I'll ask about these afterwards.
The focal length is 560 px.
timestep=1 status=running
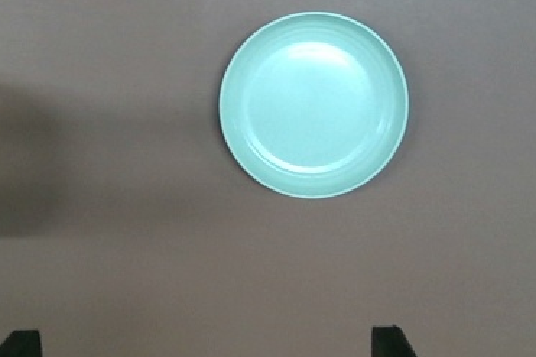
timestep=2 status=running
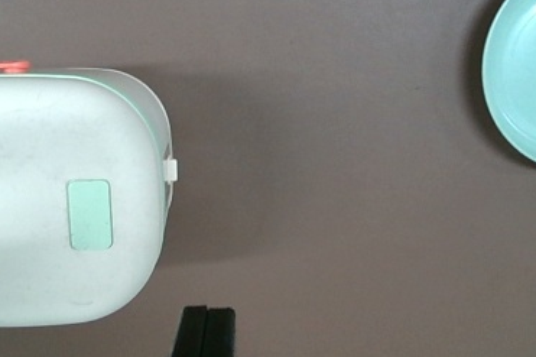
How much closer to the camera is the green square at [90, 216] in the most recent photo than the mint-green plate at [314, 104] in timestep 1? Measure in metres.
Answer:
0.271 metres.
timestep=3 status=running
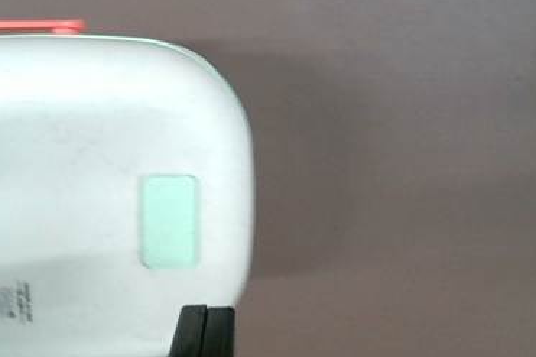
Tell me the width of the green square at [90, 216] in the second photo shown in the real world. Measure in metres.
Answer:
0.026 metres.
